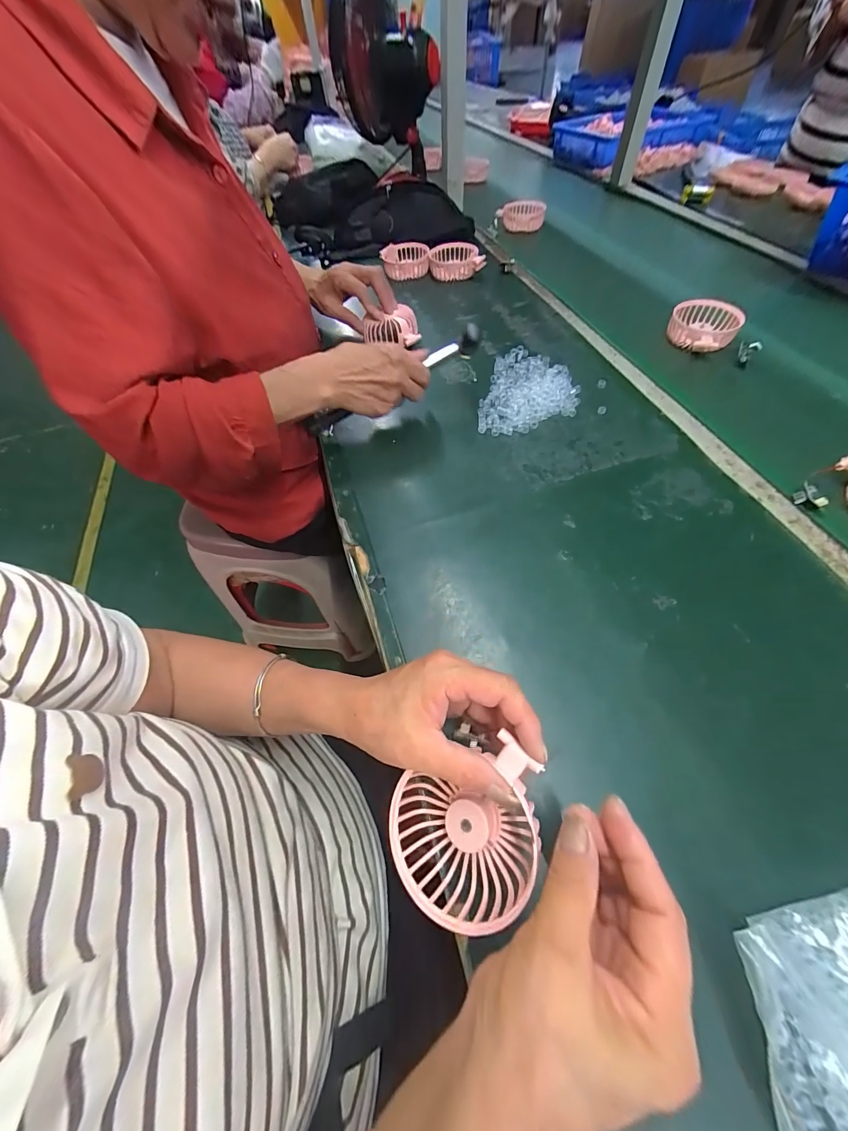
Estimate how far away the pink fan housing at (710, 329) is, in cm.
53.5
